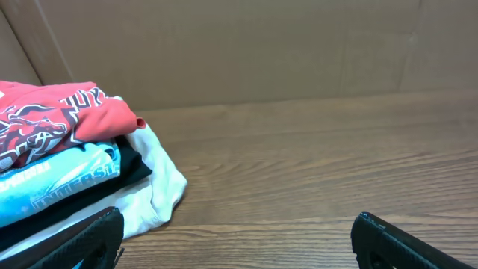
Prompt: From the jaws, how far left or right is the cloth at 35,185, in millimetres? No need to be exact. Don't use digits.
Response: Left: one hundred ninety-five millimetres.

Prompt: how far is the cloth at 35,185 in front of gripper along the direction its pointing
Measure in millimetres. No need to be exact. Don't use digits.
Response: One hundred thirteen millimetres.

